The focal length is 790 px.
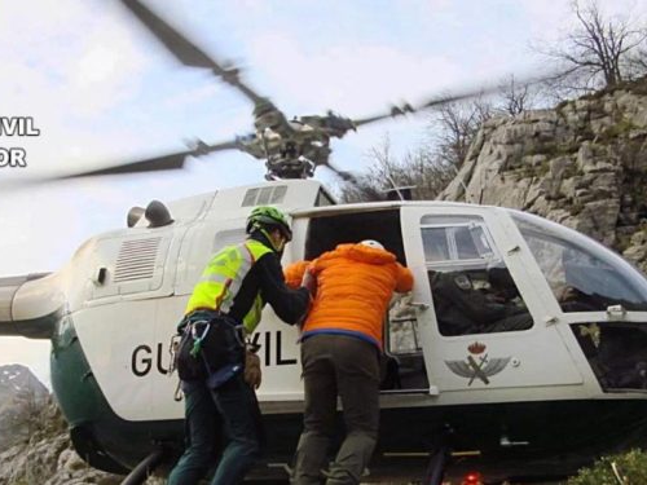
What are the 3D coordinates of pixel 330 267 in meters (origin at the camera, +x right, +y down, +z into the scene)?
(0.04, 0.15, 4.86)

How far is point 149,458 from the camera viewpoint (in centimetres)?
549

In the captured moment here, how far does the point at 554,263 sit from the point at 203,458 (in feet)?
8.56

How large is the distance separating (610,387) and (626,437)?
44cm

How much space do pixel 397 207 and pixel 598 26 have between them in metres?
27.0

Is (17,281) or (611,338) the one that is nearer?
(611,338)

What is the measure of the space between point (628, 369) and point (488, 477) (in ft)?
4.28

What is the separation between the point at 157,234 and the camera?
19.6 feet

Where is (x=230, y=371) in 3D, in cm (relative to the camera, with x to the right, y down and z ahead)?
(-51, 72, 438)

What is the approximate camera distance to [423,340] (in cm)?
503

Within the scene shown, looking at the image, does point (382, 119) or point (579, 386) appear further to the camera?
point (382, 119)

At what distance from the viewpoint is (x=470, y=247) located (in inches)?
211

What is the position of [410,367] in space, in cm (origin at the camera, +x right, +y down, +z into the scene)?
(61, 88, 556)

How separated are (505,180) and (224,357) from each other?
53.0ft

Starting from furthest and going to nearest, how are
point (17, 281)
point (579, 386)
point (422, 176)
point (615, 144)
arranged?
point (422, 176) → point (615, 144) → point (17, 281) → point (579, 386)

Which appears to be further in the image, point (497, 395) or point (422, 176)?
point (422, 176)

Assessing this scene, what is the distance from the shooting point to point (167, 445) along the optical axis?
5.52 m

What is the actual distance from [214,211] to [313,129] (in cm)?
131

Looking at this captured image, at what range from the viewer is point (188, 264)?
5.66 m

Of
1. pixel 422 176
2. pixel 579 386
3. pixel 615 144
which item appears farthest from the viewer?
pixel 422 176

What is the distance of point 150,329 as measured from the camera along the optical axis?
553 cm

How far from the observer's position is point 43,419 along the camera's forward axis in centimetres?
1988

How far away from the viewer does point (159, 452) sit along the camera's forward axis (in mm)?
5528
